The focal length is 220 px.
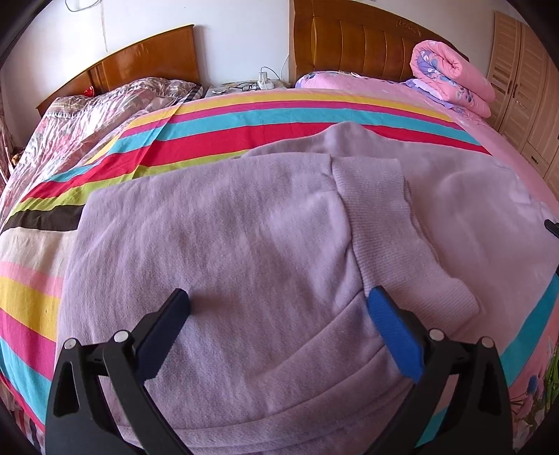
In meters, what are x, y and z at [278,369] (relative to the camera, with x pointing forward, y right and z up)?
(0.091, 0.000, -0.069)

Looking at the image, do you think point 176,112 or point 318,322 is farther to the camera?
point 176,112

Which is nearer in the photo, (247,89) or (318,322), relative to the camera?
(318,322)

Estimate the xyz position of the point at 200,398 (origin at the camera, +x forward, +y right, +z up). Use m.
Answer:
(0.079, -0.040, -0.085)

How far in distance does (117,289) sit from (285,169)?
0.139m

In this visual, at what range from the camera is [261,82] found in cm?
104.4

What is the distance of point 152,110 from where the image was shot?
0.798m

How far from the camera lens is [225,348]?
9.7cm

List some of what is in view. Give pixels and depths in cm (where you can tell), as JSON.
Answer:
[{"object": "ribbed cuff", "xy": [377, 217], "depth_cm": 12.7}, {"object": "nightstand", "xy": [244, 88], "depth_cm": 105.4}, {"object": "floral cover", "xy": [87, 133]}, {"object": "wooden headboard", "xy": [360, 39]}, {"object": "striped sheet", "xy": [244, 133], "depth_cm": 25.8}, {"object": "wardrobe", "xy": [523, 88]}]

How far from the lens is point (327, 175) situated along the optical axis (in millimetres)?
139

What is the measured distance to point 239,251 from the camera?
0.123 m

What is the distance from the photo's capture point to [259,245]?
12.7 centimetres

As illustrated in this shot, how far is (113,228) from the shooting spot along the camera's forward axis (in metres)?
0.128

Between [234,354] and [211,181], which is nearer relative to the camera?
[234,354]

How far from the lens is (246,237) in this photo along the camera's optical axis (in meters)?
0.129

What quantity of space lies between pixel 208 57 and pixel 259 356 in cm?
156.2

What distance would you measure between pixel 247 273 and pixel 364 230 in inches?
2.84

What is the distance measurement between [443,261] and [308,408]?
140 mm
